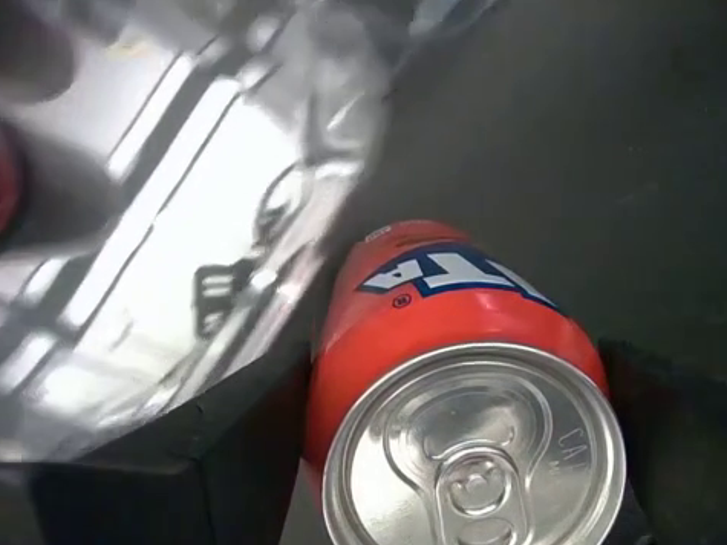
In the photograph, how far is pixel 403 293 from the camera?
0.091 m

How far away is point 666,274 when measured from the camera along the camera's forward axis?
0.231 m

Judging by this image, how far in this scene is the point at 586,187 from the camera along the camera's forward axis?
0.730 ft

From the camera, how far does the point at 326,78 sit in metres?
0.208

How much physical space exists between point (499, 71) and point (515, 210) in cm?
6.2

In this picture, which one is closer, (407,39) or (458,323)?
(458,323)

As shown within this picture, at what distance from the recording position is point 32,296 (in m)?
0.204

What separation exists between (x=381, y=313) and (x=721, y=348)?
0.787 feet

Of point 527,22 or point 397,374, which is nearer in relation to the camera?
point 397,374

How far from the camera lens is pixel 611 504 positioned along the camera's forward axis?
7.9cm

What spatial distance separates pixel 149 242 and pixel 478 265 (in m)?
0.151

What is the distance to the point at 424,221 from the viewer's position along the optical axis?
0.670 feet

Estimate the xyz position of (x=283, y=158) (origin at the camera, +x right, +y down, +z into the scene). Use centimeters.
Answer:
(-3.2, -4.7, 20.9)

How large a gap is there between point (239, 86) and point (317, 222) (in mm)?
62

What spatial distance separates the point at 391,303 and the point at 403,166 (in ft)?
0.444

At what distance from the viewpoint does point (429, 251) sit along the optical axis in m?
0.120

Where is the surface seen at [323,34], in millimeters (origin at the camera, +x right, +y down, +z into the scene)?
(-16, -98, 207)

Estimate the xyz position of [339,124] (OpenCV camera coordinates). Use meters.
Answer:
(-0.010, -0.062, 0.210)

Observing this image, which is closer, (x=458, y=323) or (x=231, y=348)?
(x=458, y=323)

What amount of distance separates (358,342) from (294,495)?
0.163 metres

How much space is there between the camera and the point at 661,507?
0.078 metres
